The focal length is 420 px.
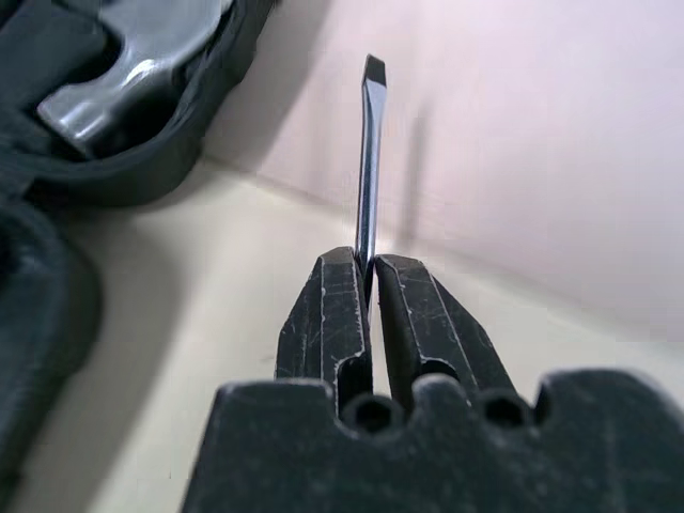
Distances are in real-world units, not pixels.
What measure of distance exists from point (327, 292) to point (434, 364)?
2.4 cm

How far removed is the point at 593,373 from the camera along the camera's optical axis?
63 mm

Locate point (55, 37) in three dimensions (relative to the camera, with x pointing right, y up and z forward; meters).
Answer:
(-0.101, 0.077, 0.149)

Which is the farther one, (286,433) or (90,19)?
(90,19)

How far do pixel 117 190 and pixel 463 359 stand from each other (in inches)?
4.76

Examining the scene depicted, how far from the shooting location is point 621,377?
0.204 feet

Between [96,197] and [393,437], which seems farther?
[96,197]

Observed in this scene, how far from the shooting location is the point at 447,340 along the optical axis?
6.8 centimetres

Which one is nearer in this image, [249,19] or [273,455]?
[273,455]

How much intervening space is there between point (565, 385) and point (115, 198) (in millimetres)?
138

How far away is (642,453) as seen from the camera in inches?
2.04

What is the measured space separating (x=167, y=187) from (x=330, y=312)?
0.318 feet

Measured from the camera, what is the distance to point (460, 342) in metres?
0.068

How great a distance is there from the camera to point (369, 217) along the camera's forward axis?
0.116 metres

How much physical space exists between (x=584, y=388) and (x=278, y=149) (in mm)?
133

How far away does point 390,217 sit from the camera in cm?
16.4

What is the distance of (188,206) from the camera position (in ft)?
0.502

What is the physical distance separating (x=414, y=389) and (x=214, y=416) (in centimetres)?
2.9

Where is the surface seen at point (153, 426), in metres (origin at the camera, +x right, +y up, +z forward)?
(-0.057, -0.054, 0.130)

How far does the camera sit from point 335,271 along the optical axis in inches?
3.34

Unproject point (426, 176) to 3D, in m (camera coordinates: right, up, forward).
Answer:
(0.037, 0.032, 0.172)
